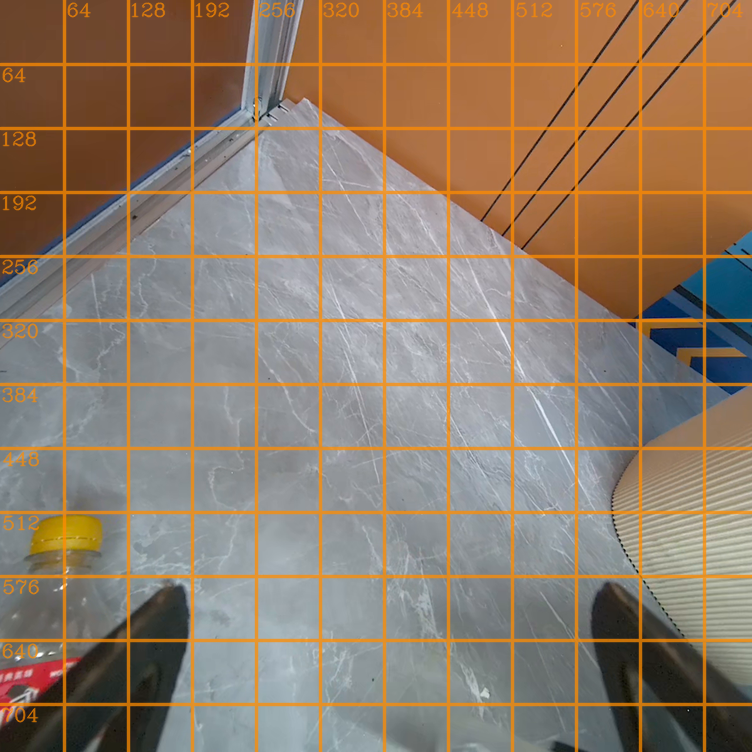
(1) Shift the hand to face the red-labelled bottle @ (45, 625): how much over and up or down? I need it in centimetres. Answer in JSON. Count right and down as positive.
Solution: {"right_cm": -16.0, "down_cm": 10.0}
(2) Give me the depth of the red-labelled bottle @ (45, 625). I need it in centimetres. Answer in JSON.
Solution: {"answer_cm": 19.6}
